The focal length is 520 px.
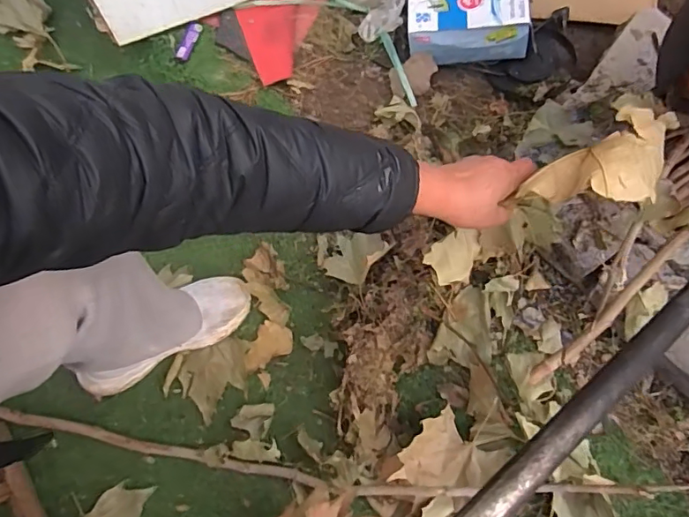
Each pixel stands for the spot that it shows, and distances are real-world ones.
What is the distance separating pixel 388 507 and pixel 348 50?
74.3cm

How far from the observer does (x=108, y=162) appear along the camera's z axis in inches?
11.76

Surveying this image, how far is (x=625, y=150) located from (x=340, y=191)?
0.870 ft

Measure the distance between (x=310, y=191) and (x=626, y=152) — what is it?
0.29 m

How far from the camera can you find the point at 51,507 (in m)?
0.77

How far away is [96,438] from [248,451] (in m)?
0.23

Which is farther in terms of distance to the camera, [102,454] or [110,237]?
[102,454]

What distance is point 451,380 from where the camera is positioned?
76.1cm

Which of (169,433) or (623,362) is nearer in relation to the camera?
(623,362)

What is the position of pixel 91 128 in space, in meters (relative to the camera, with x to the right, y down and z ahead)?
(-0.138, -0.071, 0.295)

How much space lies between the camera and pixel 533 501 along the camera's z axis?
0.69 m

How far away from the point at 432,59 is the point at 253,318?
0.53 metres

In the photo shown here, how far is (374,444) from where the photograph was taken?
0.74m

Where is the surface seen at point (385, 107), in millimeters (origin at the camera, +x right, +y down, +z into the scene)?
(72, -258, 886)

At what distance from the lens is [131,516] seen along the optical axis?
76.1cm

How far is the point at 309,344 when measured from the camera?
81.0 cm

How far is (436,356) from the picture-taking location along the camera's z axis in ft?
2.43

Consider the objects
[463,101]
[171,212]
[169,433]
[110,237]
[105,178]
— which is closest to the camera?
[105,178]

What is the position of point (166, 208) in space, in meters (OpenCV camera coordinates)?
(-0.116, -0.033, 0.351)

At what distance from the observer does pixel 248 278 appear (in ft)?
2.79

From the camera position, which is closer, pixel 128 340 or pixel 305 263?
pixel 128 340

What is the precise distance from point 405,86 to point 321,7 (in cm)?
23.4

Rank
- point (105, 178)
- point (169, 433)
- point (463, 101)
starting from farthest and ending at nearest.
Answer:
point (463, 101) → point (169, 433) → point (105, 178)
